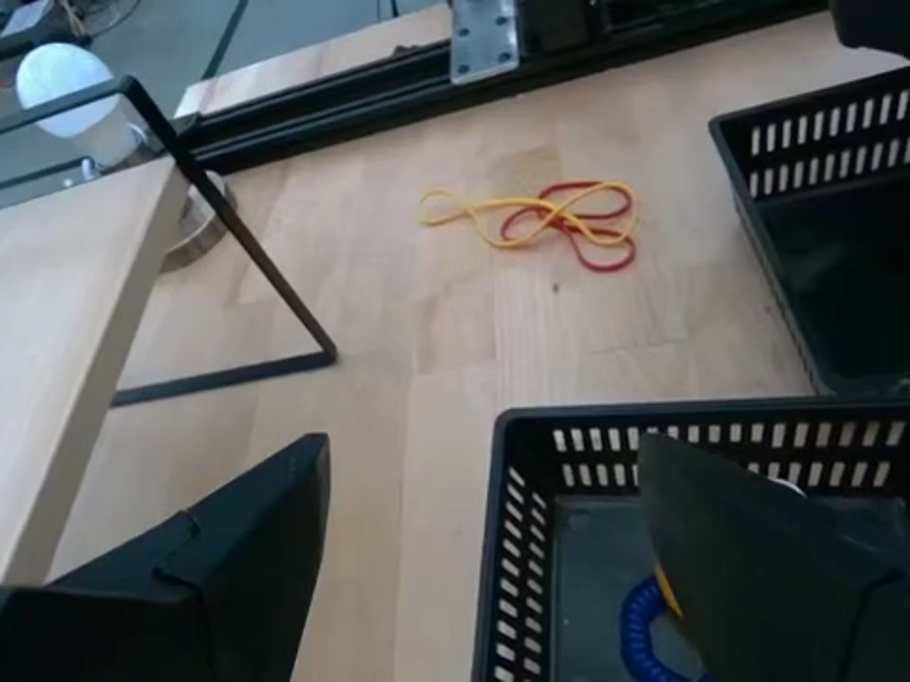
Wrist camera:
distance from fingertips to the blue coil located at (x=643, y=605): 0.157 metres
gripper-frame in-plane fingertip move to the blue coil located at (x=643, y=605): right by 0.071 metres, then down by 0.112 metres
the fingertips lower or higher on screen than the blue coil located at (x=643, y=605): higher
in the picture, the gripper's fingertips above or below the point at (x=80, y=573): above
